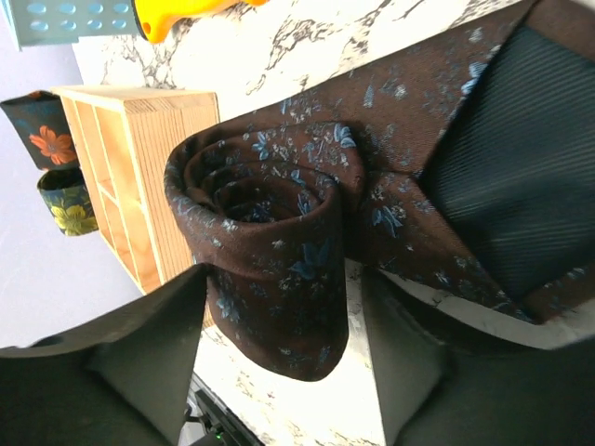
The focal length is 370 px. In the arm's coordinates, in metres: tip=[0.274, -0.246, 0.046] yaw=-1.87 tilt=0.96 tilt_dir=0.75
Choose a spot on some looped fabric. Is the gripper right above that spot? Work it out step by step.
Looped fabric: at (354, 167)
Where the gripper would land: (284, 273)
Error right in the picture ≈ 0.024 m
Error up in the picture ≈ 0.048 m
Picture right, in the arm's axes = (cos(yaw), sin(yaw)) = (cos(-1.87), sin(-1.87)) = (-0.295, -0.956)
Picture up, in the arm's axes = (-sin(yaw), cos(yaw)) = (0.956, -0.295)
Move = error right × picture right + error up × picture up = 0.024 × (-0.295, -0.956) + 0.048 × (0.956, -0.295) = (0.039, -0.037) m
Target = tip + move = (0.274, -0.246) + (0.039, -0.037) = (0.313, -0.283) m
Length of the move = √(0.039² + (-0.037)²) = 0.054 m
Lined up (within 0.02 m)? 0.054 ≥ 0.02, so no
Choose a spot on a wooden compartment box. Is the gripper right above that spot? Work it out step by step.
Wooden compartment box: at (126, 130)
Where the gripper would land: (284, 273)
Error right in the picture ≈ -0.110 m
Error up in the picture ≈ 0.045 m
Picture right, in the arm's axes = (cos(yaw), sin(yaw)) = (cos(-1.87), sin(-1.87)) = (-0.295, -0.956)
Picture up, in the arm's axes = (-sin(yaw), cos(yaw)) = (0.956, -0.295)
Move = error right × picture right + error up × picture up = -0.110 × (-0.295, -0.956) + 0.045 × (0.956, -0.295) = (0.075, 0.092) m
Target = tip + move = (0.274, -0.246) + (0.075, 0.092) = (0.349, -0.154) m
Length of the move = √(0.075² + 0.092²) = 0.119 m
Lined up (within 0.02 m)? 0.119 ≥ 0.02, so no
